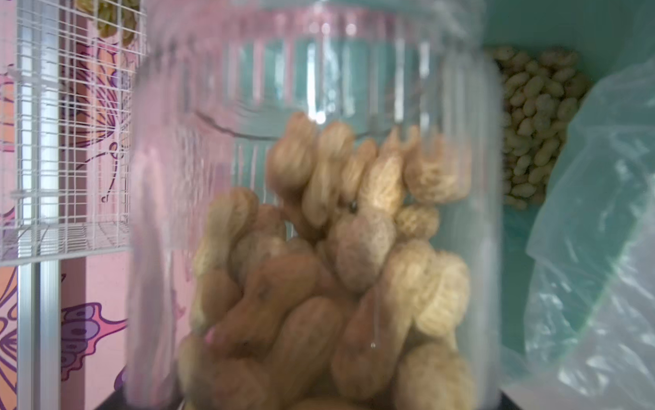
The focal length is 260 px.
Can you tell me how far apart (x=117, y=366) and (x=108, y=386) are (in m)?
0.022

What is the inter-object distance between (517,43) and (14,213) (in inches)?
20.40

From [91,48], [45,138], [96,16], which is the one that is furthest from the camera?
[91,48]

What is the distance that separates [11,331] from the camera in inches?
10.01

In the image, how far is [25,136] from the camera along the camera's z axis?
0.230 m

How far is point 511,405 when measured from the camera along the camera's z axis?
0.244 ft

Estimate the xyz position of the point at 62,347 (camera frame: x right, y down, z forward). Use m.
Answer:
(-0.304, 0.152, 0.286)

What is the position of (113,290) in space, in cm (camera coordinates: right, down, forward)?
(-27.1, 10.1, 31.8)

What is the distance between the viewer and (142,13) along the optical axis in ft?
0.744

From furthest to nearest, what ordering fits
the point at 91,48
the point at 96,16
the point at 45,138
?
the point at 91,48 → the point at 45,138 → the point at 96,16

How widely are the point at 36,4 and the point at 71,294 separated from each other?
28.9 cm

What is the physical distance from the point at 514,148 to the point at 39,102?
1.529 ft

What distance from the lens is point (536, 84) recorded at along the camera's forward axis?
240mm

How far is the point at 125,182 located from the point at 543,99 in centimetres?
46.0

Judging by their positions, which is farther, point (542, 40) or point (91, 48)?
point (91, 48)

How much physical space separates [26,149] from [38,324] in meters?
0.164

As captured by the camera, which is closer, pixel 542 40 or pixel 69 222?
pixel 542 40

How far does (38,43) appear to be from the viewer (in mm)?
231

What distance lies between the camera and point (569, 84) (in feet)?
0.769

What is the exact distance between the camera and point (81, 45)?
10.86 inches

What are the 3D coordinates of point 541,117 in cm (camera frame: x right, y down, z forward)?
(18.6, -7.3, 24.1)

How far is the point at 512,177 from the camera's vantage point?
27.3cm

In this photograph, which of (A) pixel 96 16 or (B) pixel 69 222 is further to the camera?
(B) pixel 69 222
